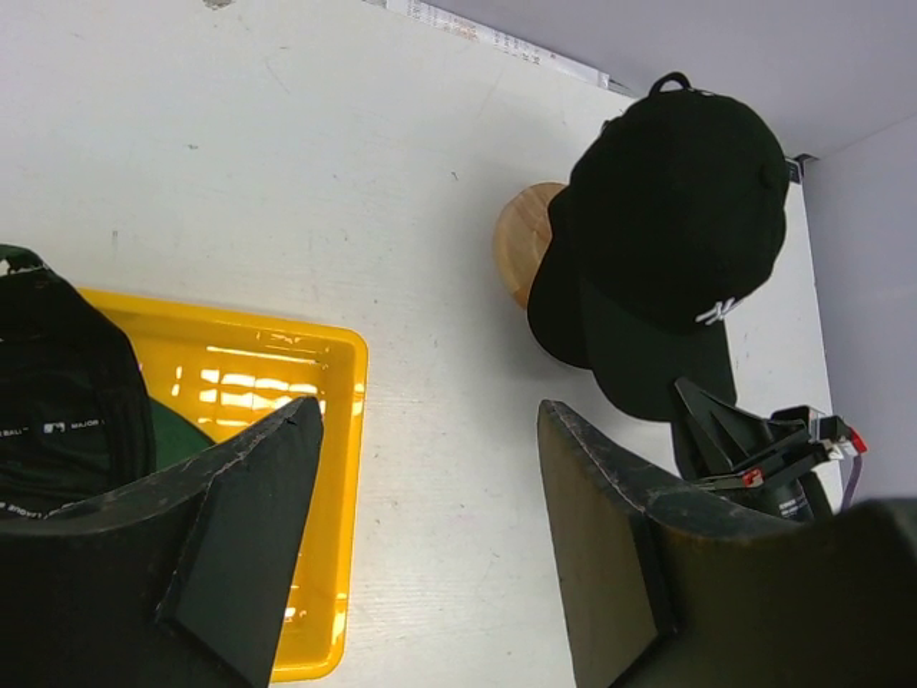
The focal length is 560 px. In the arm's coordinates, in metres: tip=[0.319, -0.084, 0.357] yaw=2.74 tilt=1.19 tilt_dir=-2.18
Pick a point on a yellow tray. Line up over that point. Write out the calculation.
Yellow tray: at (221, 366)
Going straight down, the gripper lands at: (247, 467)
Offset right in the image ≈ -0.028 m
Offset up in the image ≈ 0.078 m
Image right, in the arm's axes = (cos(yaw), sin(yaw)) = (cos(2.74), sin(2.74)) = (-0.920, 0.391)
Image up, in the arm's axes = (-sin(yaw), cos(yaw)) = (-0.391, -0.920)
Move = offset right * image right + offset up * image up = -0.028 * (-0.920, 0.391) + 0.078 * (-0.391, -0.920) = (-0.005, -0.083) m
New position = tip + move = (0.319, -0.084) + (-0.005, -0.083) = (0.314, -0.167) m
Length of the move = sqrt((-0.005)^2 + (-0.083)^2) = 0.083 m
Already lined up (within 0.02 m)? 0.083 >= 0.02, so no
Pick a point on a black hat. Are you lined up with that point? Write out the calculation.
Black hat: at (669, 221)
Going straight down, the gripper lands at: (247, 467)
Offset right in the image ≈ 0.244 m
Offset up in the image ≈ 0.170 m
Image right, in the arm's axes = (cos(yaw), sin(yaw)) = (cos(2.74), sin(2.74)) = (-0.920, 0.391)
Image up, in the arm's axes = (-sin(yaw), cos(yaw)) = (-0.391, -0.920)
Move = offset right * image right + offset up * image up = 0.244 * (-0.920, 0.391) + 0.170 * (-0.391, -0.920) = (-0.291, -0.061) m
New position = tip + move = (0.319, -0.084) + (-0.291, -0.061) = (0.028, -0.145) m
Length of the move = sqrt((-0.291)^2 + (-0.061)^2) = 0.297 m
Lined up (within 0.02 m)? 0.297 >= 0.02, so no
